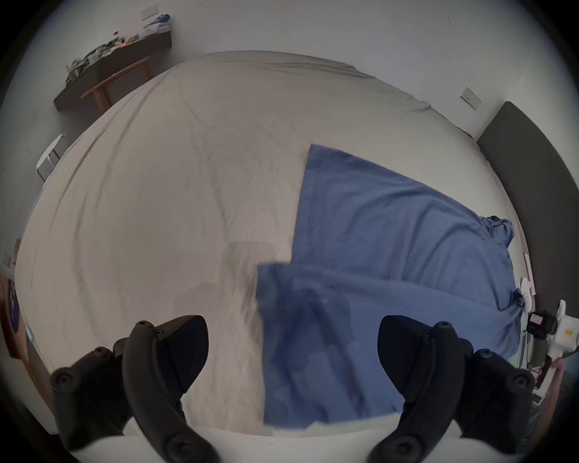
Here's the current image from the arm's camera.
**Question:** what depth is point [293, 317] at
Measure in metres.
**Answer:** approximately 0.154 m

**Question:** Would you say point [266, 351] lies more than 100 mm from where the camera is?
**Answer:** yes

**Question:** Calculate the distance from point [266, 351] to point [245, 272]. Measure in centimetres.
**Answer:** approximately 7.7 cm

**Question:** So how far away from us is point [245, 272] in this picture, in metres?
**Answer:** approximately 0.165 m

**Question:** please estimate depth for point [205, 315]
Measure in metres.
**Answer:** approximately 0.141 m

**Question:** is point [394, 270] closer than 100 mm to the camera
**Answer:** no

